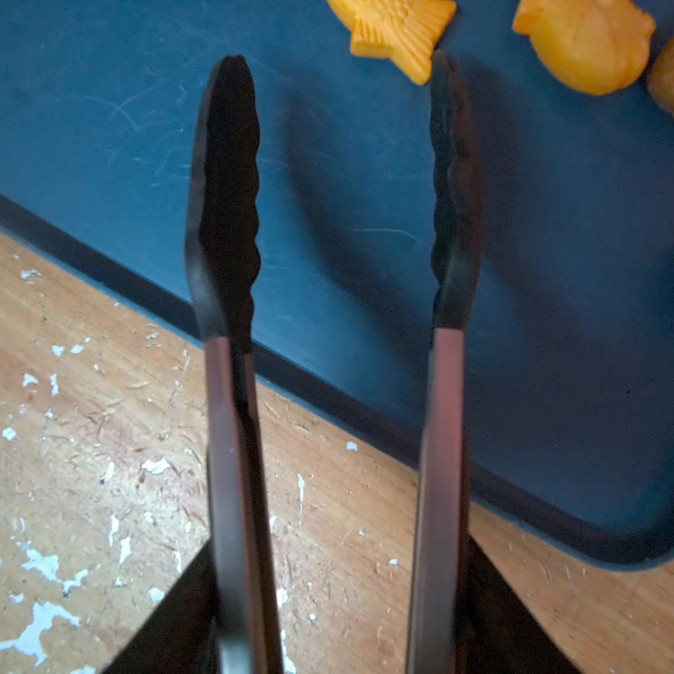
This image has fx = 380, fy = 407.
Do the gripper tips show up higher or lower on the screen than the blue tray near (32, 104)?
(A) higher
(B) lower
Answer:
(B) lower
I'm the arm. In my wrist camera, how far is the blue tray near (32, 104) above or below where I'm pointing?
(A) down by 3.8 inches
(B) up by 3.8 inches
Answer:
(B) up by 3.8 inches
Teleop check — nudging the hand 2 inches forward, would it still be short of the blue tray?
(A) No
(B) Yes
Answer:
(B) Yes
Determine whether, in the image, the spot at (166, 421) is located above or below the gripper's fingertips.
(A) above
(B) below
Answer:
(A) above
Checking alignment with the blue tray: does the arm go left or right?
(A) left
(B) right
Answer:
(A) left
